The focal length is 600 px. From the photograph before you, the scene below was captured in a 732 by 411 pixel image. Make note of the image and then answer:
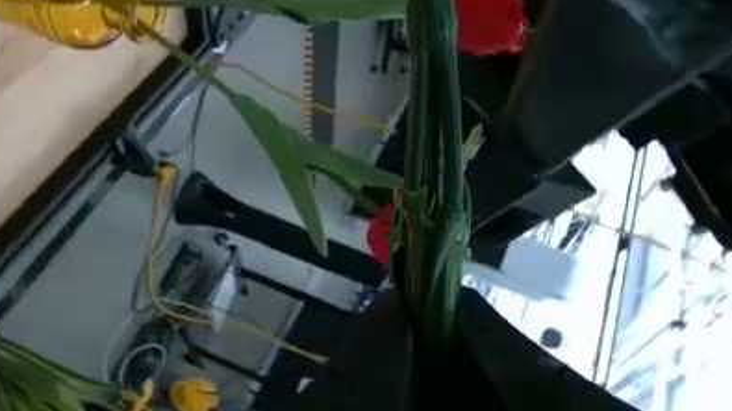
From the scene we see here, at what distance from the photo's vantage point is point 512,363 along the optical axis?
0.239ft

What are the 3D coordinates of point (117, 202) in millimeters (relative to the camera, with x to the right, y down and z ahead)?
(-996, -10, 2387)

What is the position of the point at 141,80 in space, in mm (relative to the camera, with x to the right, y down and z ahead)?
(-217, -121, 579)

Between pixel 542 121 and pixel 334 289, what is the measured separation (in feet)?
11.665

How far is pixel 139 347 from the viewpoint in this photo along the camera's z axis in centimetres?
289.3

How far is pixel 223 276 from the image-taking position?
358.5cm

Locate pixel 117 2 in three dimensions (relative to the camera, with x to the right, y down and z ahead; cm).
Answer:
(-14.1, -11.5, 33.8)

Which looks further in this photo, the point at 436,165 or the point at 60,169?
the point at 60,169

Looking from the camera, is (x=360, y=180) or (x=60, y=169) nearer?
(x=360, y=180)

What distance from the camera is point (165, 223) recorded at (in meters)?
2.839

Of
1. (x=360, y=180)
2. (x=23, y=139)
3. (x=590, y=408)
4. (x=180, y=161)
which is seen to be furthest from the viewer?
(x=180, y=161)

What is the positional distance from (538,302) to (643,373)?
0.808 meters

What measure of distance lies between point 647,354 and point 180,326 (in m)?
2.862

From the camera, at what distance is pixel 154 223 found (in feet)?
9.018

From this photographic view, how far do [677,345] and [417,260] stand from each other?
13.461ft

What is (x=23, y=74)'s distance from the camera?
433 millimetres

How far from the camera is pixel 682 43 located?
0.384 ft

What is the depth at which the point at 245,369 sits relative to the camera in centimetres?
349.5

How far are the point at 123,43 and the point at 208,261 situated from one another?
3051 mm

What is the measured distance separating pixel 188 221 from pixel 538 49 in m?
3.057

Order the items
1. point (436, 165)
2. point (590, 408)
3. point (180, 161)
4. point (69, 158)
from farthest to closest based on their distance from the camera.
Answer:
point (180, 161) > point (69, 158) > point (436, 165) > point (590, 408)

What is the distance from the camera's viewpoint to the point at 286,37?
333.6 centimetres

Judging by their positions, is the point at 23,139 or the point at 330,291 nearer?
the point at 23,139
